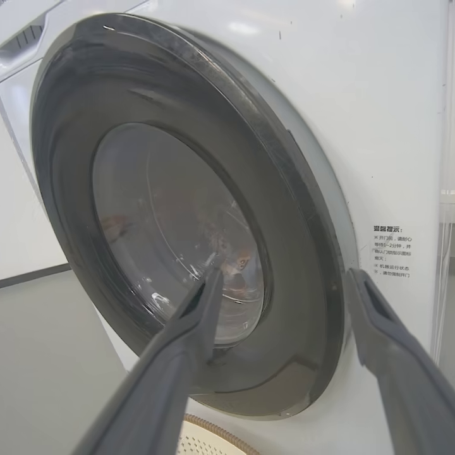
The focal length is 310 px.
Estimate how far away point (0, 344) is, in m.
1.018
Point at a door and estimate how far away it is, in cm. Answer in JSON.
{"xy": [306, 252], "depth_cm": 22.4}
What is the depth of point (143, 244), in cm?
45.7
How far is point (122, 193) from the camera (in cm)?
41.5
